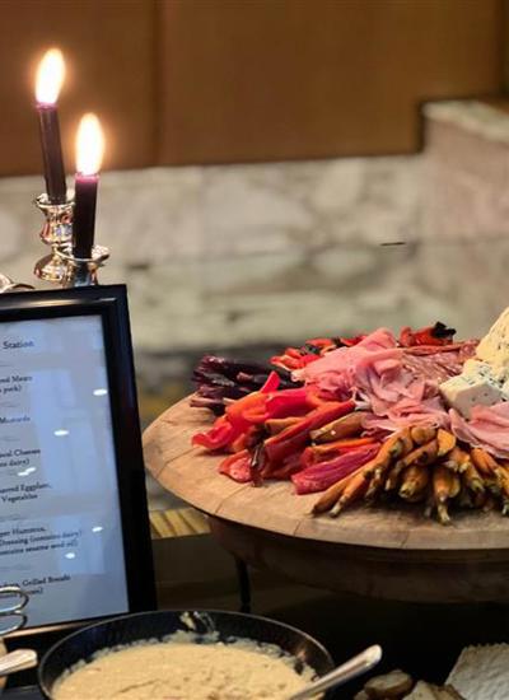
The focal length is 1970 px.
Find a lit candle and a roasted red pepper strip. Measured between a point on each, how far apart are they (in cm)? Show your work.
Lit candle: pixel (51, 122), depth ≈ 191.3 cm
Roasted red pepper strip: pixel (253, 414), depth ≈ 193.3 cm
Gap in the image plane ≈ 34.4 cm
Depth gap = 193.3 - 191.3 = 2.0 cm
Distance = √(gap in the image plane² + depth gap²) = √(34.4² + 2.0²) = 34.5 cm
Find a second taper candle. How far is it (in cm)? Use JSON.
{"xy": [87, 183], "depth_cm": 182.0}
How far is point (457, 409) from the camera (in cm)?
190.7
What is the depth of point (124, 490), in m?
1.779
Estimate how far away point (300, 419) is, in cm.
190.9
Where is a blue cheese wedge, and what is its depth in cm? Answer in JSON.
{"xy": [471, 392], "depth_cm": 190.5}
